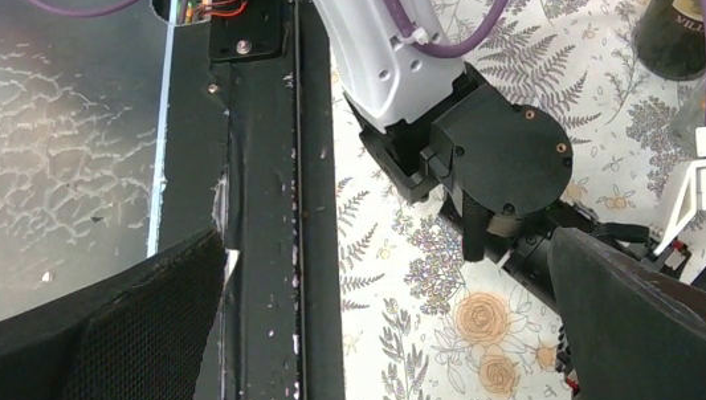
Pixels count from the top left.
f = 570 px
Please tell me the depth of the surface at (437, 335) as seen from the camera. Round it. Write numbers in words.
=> seventeen inches
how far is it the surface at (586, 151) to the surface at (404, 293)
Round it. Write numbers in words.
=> eight inches
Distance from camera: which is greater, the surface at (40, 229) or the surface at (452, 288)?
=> the surface at (40, 229)
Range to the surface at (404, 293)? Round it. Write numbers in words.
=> eighteen inches
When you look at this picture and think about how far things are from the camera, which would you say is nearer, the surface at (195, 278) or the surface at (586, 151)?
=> the surface at (195, 278)
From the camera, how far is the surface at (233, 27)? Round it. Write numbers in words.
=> twenty-two inches
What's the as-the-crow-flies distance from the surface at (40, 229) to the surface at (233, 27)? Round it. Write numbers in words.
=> ten inches
